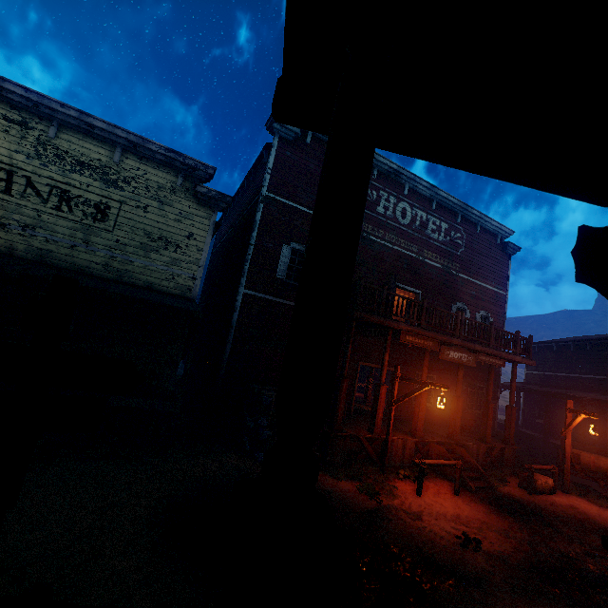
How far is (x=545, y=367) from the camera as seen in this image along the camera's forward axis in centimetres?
2128

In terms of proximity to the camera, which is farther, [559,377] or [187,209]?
[559,377]

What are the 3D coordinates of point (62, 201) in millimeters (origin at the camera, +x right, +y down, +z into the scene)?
(-7176, -3031, 9023)

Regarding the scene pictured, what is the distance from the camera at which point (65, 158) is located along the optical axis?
29.9 feet

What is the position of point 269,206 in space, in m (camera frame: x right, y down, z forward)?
(-1.37, -3.86, 12.04)

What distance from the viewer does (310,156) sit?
13.0m

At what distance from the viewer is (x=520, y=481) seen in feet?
35.7

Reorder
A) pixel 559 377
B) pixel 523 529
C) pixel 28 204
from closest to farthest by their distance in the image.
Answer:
pixel 523 529 → pixel 28 204 → pixel 559 377

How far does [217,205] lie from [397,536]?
1074 centimetres

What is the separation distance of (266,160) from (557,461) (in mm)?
18571

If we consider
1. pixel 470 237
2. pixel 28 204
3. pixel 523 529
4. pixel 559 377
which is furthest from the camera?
pixel 559 377

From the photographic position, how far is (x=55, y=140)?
9031 millimetres

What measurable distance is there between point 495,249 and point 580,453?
445 inches

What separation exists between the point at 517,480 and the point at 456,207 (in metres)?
13.1

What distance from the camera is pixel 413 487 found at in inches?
348

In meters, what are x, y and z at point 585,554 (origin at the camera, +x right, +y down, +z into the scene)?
(6.36, 5.65, 6.86)

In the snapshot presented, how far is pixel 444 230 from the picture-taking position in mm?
16438

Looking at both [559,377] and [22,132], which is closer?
[22,132]

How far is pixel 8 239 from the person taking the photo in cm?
842

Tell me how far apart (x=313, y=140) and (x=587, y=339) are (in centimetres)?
1944

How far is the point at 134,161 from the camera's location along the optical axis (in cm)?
994

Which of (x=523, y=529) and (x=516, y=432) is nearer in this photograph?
(x=523, y=529)

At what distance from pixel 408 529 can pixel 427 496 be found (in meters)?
2.45
